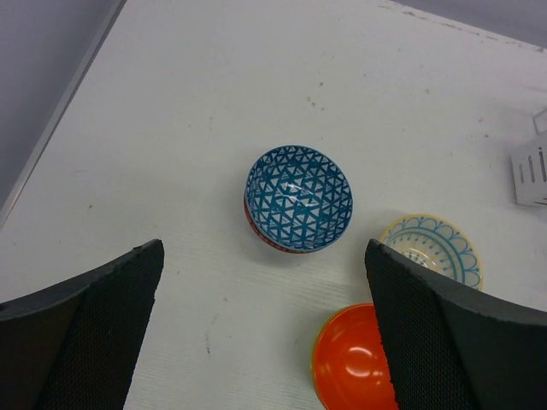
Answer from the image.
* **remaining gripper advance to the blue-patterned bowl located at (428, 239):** 15.4 centimetres.
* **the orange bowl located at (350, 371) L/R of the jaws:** Right.
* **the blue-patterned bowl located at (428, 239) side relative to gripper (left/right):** Right.
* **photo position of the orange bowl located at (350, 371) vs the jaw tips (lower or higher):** Lower.
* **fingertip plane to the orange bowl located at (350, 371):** 1.8 centimetres.
